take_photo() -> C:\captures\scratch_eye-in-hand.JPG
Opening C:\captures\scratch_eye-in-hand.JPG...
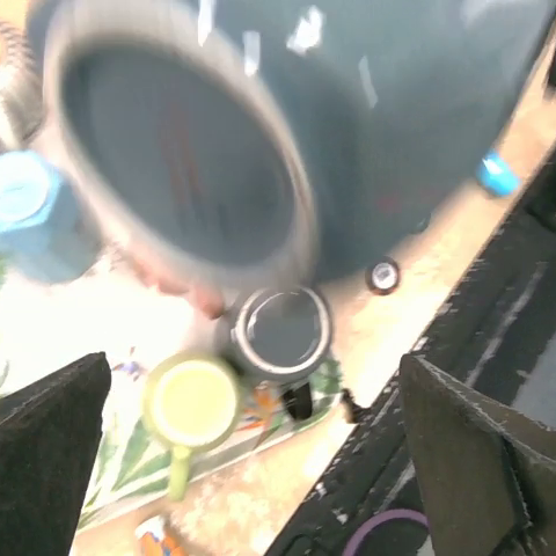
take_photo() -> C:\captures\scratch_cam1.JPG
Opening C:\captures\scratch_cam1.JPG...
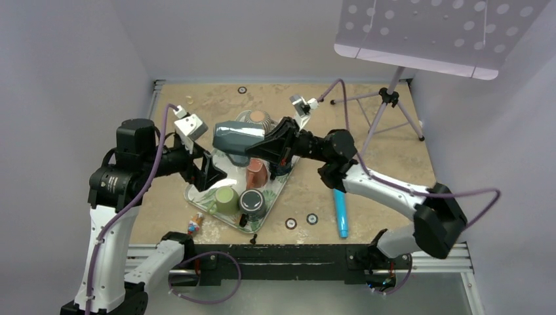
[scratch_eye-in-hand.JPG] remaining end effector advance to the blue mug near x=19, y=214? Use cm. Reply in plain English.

I'd say 18.0cm.

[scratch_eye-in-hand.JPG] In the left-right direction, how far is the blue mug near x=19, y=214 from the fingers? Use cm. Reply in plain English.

My estimate is 17.0cm left.

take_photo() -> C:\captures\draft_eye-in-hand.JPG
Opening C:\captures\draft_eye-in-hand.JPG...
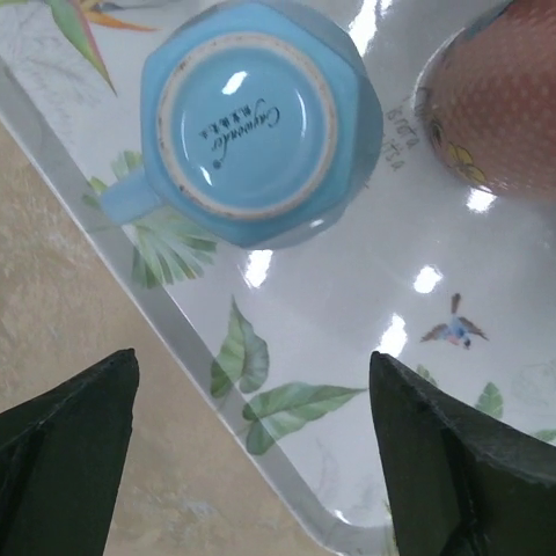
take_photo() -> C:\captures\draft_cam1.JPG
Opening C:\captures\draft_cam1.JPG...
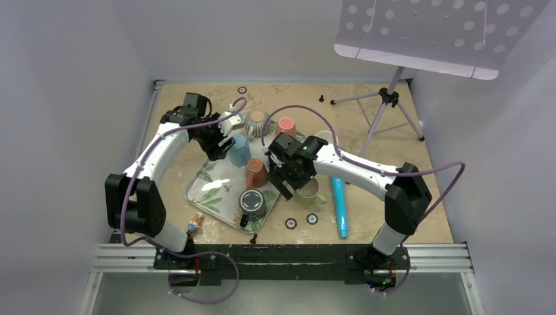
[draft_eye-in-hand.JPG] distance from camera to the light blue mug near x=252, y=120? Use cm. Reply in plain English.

Approximately 12.7cm.

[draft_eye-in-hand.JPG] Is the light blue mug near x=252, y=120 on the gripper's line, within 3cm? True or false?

false

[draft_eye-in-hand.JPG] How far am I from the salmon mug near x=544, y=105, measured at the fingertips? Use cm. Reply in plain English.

Something like 11.1cm.

